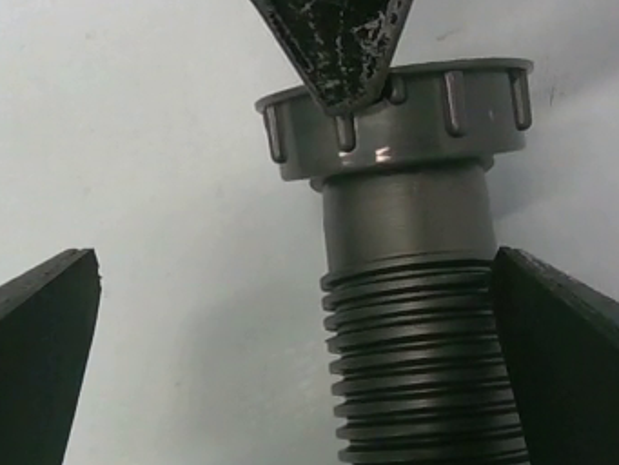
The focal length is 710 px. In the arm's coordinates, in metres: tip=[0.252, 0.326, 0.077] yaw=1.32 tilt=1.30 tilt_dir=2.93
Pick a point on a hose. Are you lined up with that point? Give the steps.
Hose: at (434, 436)
Spot straight below the gripper: (318, 339)
Offset right in the picture: about 0.028 m
Offset up in the picture: about -0.033 m
Picture right, in the arm's axes = (cos(yaw), sin(yaw)) = (cos(1.32), sin(1.32)) = (0.248, 0.969)
Picture up, in the arm's axes = (-sin(yaw), cos(yaw)) = (-0.969, 0.248)
Move = offset right * picture right + offset up * picture up = 0.028 * (0.248, 0.969) + (-0.033) * (-0.969, 0.248) = (0.039, 0.019) m
New position = tip + move = (0.252, 0.326) + (0.039, 0.019) = (0.291, 0.345) m
Distance to move = sqrt(0.039^2 + 0.019^2) = 0.043 m
Lined up (within 0.02 m)? 0.043 >= 0.02, so no
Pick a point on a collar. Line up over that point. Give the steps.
Collar: at (398, 118)
Spot straight below the gripper: (318, 339)
Offset right in the picture: about 0.025 m
Offset up in the picture: about 0.029 m
Picture right, in the arm's axes = (cos(yaw), sin(yaw)) = (cos(1.32), sin(1.32)) = (0.248, 0.969)
Picture up, in the arm's axes = (-sin(yaw), cos(yaw)) = (-0.969, 0.248)
Move = offset right * picture right + offset up * picture up = 0.025 * (0.248, 0.969) + 0.029 * (-0.969, 0.248) = (-0.022, 0.031) m
New position = tip + move = (0.252, 0.326) + (-0.022, 0.031) = (0.230, 0.357) m
Distance to move = sqrt((-0.022)^2 + 0.031^2) = 0.038 m
Already lined up (within 0.02 m)? 0.038 >= 0.02, so no
